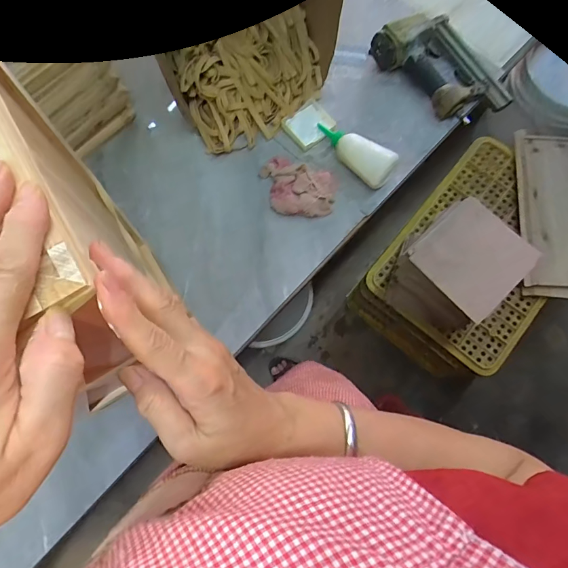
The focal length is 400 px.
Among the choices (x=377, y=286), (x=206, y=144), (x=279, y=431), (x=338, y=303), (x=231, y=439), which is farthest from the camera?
(x=338, y=303)

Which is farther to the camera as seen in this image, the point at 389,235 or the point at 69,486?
the point at 389,235

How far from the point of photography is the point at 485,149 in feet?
3.54

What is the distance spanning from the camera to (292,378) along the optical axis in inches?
23.39

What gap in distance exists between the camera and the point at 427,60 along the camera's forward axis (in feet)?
2.24

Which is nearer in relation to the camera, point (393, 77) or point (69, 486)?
point (69, 486)

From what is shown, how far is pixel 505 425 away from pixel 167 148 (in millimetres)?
1176

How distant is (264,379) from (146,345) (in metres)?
1.03

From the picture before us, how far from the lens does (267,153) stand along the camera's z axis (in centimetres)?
70.4

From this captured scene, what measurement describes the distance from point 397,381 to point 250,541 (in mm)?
1216

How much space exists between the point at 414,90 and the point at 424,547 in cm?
72.6

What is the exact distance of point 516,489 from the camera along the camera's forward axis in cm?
20.8

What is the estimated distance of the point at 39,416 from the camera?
0.546 ft

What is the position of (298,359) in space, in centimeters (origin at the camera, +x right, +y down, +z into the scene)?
(4.7, 24.0, 125.7)

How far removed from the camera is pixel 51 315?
7.42 inches

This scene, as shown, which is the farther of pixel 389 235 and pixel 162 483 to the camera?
pixel 389 235

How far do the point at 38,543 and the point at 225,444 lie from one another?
20.79 inches

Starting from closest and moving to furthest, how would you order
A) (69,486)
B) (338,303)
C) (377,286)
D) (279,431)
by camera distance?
(279,431) < (69,486) < (377,286) < (338,303)

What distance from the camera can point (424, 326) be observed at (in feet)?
3.31

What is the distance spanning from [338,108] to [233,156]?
20.8cm

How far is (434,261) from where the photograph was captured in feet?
2.51

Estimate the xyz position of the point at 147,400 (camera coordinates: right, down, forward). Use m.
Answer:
(-0.087, 0.074, 0.250)

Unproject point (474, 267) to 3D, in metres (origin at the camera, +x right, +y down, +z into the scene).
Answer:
(0.357, -0.030, 0.747)
